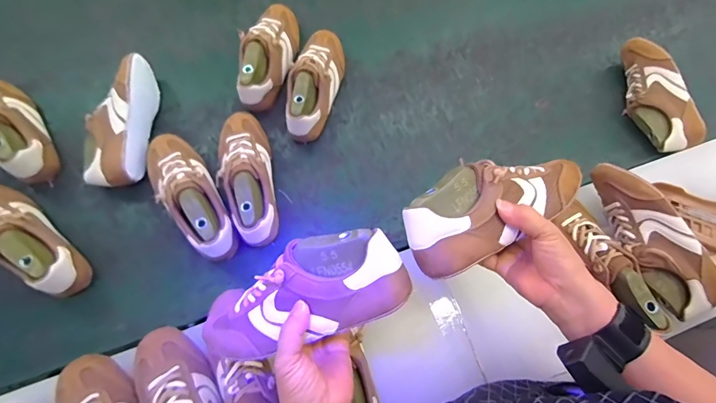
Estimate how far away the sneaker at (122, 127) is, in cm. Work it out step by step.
Edges: (136, 52), (107, 187)
Actual span parallel to the image plane ~ 23.0 cm
Apparent span = sqrt((136 - 107)**2 + (187 - 52)**2) = 138 px
Focal length ~ 390 px
Depth = focal length * actual span / apparent span = 390 * 23.0 / 138 = 65.0 cm
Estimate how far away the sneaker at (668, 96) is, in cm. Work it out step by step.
Edges: (628, 41), (681, 150)
Actual span parallel to the image plane ~ 22.9 cm
Apparent span = sqrt((681 - 628)**2 + (150 - 41)**2) = 121 px
Depth = focal length * actual span / apparent span = 390 * 22.9 / 121 = 73.8 cm
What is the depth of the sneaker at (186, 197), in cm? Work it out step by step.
Edges: (156, 136), (221, 260)
Actual span parallel to the image plane ~ 21.7 cm
Apparent span = sqrt((221 - 156)**2 + (260 - 136)**2) = 140 px
Depth = focal length * actual span / apparent span = 390 * 21.7 / 140 = 60.5 cm
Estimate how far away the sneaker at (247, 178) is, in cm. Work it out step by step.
Edges: (237, 112), (253, 246)
Actual span parallel to the image plane ~ 21.8 cm
Apparent span = sqrt((253 - 237)**2 + (246 - 112)**2) = 135 px
Depth = focal length * actual span / apparent span = 390 * 21.8 / 135 = 63.0 cm
